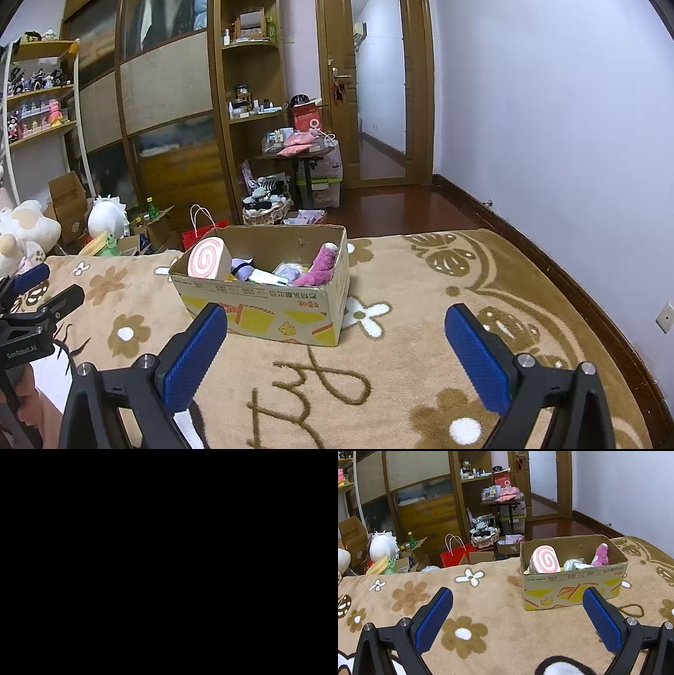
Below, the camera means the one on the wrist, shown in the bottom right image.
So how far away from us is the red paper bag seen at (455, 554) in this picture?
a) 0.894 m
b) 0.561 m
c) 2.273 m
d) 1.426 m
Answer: a)
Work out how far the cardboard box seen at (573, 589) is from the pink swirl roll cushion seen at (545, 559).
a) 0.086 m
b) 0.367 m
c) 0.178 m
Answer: a)
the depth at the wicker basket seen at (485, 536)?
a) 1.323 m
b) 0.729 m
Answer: a)
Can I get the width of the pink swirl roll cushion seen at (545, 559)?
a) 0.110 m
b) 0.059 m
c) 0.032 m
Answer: b)
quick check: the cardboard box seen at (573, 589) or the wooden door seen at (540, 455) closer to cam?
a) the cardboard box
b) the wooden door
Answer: a)
